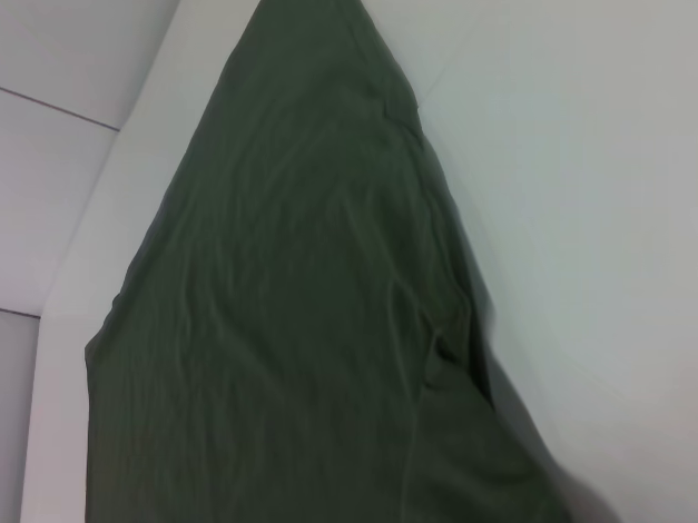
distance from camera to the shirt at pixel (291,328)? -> 37.4 cm
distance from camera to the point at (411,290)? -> 27.7 cm
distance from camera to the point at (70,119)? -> 93.4 cm
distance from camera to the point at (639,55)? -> 22.3 cm
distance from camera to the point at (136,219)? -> 75.4 cm
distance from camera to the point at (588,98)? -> 23.7 cm
